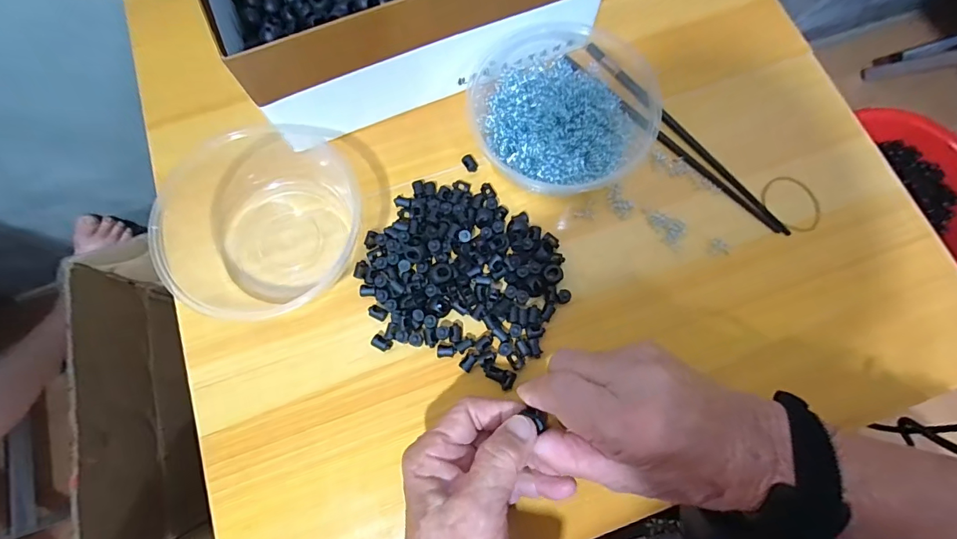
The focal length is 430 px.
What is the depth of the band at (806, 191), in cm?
36.4
